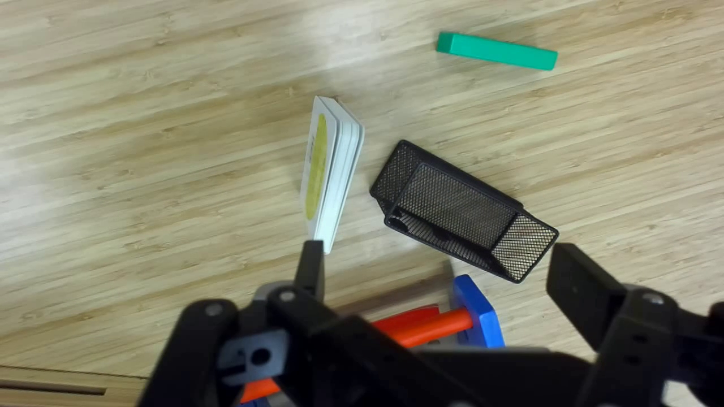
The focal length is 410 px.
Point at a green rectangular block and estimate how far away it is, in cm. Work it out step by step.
Position in the image: (464, 46)
Edge pixels: (438, 41), (555, 62)
Size in the image = sqrt((555 - 438)^2 + (62 - 41)^2) = 119 px
Real size: about 9.4 cm
Distance = focal length * real size / size in the image = 410 * 9.4 / 119 = 32.4 cm
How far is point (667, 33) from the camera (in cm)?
37.1
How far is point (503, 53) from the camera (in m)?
0.32
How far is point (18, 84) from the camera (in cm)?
29.6
